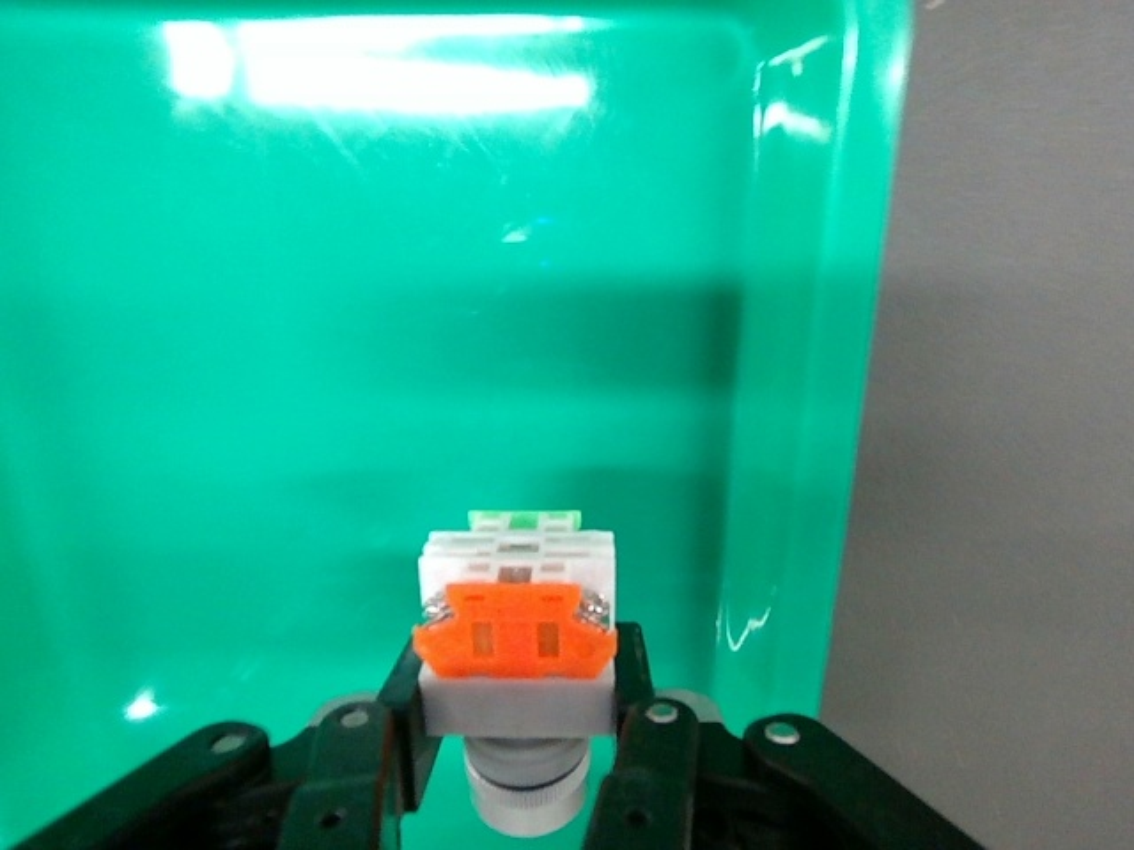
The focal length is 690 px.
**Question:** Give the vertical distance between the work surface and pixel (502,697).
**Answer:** About 3.5 in.

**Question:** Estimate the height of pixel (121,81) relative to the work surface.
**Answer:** About 0.0 in.

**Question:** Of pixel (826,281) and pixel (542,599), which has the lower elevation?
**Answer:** Pixel (826,281).

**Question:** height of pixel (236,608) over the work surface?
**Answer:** About 0.0 in.

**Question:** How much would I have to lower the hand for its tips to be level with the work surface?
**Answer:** About 2.3 in.

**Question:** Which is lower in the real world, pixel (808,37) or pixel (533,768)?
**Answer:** Pixel (808,37).

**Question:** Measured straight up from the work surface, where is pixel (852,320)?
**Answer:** About 1.2 in.

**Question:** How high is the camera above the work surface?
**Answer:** About 7.6 in.

